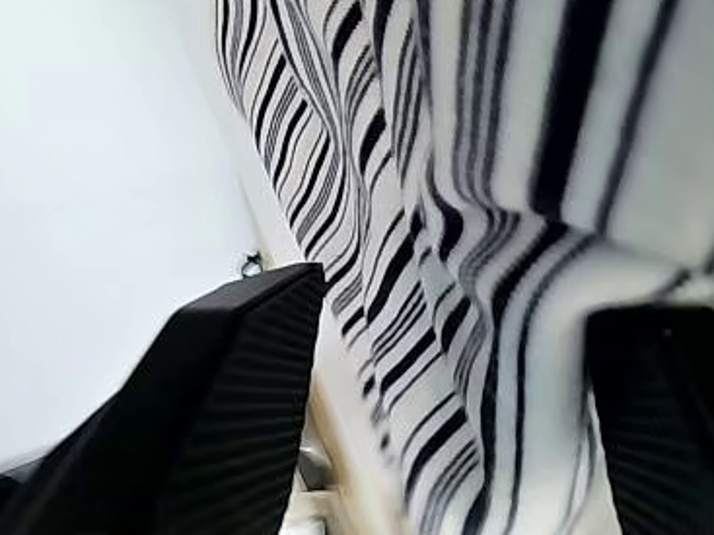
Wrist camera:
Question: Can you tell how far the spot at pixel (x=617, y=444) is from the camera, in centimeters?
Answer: 6.8 cm

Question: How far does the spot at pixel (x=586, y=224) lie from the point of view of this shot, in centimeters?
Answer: 6.6 cm

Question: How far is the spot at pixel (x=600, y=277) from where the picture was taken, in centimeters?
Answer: 6.8 cm

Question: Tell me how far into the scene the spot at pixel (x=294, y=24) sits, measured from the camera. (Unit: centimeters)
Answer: 16.7 cm

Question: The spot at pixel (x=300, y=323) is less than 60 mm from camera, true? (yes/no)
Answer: no

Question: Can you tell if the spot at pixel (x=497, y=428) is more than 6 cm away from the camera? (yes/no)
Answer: yes

